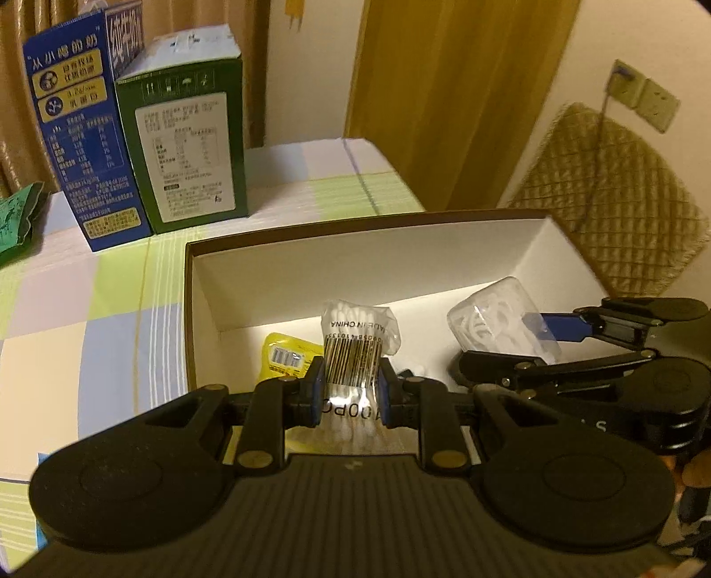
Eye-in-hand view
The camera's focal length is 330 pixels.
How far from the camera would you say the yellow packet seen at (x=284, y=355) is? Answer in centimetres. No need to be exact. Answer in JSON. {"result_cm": 27}
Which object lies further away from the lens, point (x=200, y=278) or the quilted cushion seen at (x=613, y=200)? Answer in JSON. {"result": "quilted cushion seen at (x=613, y=200)"}
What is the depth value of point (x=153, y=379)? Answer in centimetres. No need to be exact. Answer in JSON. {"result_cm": 25}
